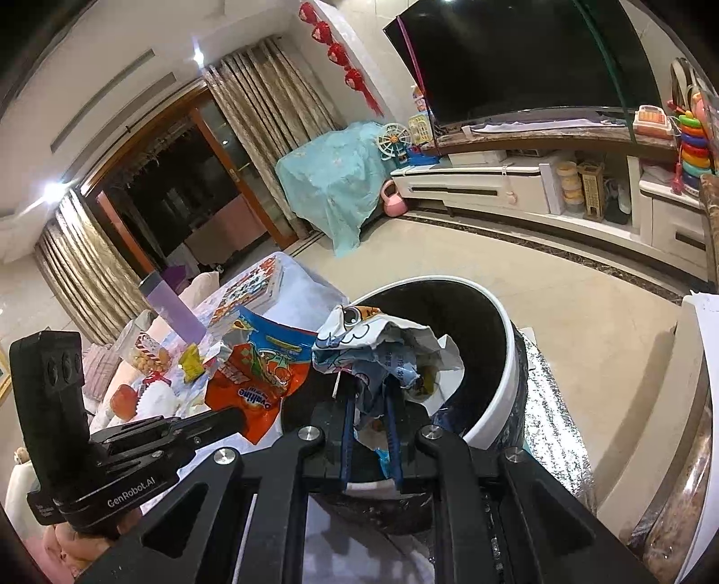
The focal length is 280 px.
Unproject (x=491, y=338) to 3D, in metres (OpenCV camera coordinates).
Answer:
(0.096, 0.023, 0.196)

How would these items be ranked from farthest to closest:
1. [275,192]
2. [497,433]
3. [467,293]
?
[275,192] > [467,293] > [497,433]

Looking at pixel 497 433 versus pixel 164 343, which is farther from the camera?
pixel 164 343

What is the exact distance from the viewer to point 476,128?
1024 millimetres

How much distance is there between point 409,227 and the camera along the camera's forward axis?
1690mm

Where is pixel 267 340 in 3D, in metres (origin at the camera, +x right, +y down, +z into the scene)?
(-0.067, 0.022, 0.178)

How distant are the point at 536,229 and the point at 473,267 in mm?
353

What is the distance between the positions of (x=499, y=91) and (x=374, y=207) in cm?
117.8

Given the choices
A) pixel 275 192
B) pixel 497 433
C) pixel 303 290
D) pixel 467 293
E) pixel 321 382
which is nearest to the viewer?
pixel 497 433

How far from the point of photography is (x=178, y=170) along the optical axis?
2.558 m

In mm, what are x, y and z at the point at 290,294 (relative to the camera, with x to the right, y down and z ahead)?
(-130, -24, 466)

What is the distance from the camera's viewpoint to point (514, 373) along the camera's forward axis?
14.0 centimetres

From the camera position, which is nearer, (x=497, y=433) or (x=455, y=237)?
(x=497, y=433)

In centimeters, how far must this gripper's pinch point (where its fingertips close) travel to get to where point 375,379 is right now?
3.0

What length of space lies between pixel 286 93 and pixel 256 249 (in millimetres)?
2037

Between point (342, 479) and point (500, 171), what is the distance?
47.84 inches

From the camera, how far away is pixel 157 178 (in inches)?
96.87

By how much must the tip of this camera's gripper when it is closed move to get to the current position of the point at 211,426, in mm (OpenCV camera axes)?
(-97, 37, 13)

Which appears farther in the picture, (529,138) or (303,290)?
(529,138)

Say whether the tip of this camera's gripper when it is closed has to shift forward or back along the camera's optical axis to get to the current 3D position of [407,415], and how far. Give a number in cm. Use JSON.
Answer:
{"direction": "back", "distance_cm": 4.2}

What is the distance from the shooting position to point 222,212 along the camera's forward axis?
324.9cm

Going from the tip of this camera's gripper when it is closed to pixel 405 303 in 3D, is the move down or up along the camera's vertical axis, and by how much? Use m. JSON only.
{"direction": "up", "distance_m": 0.042}

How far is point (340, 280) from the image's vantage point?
1608 millimetres

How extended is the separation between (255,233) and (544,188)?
3548 mm

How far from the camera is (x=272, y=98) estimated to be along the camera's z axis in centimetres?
199.0

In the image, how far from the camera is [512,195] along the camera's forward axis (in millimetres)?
980

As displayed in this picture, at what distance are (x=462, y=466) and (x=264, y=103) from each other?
9.639 ft
